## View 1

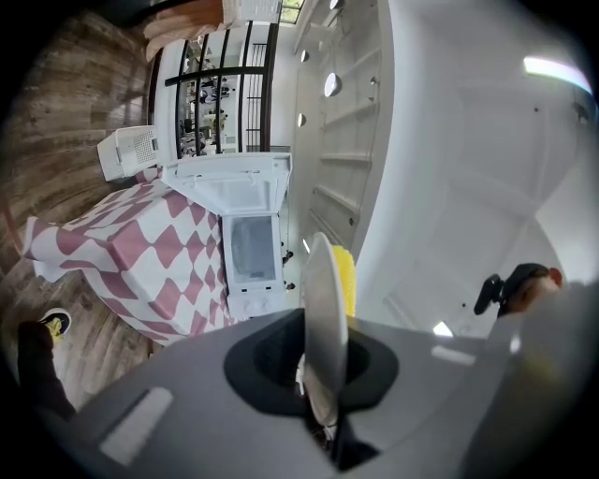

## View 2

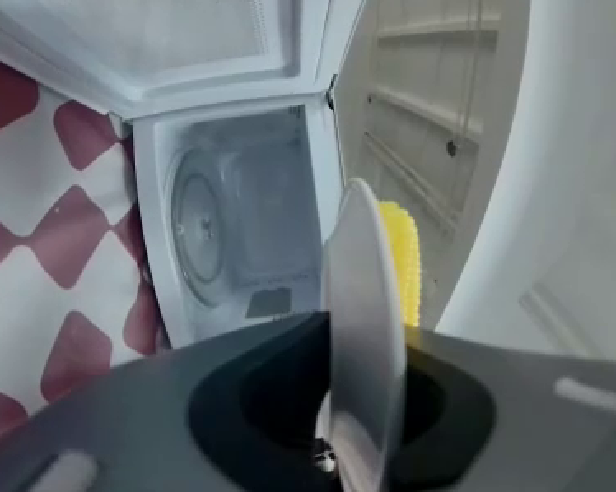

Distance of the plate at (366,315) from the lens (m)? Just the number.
0.096
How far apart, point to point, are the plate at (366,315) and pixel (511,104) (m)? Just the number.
1.533
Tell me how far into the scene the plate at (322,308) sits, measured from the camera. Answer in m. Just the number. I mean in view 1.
0.090
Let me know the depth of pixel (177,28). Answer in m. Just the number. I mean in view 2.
0.116
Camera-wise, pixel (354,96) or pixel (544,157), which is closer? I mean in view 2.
pixel (544,157)
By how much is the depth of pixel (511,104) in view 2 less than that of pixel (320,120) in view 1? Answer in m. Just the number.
3.247
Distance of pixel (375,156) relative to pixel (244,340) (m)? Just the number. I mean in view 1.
1.811
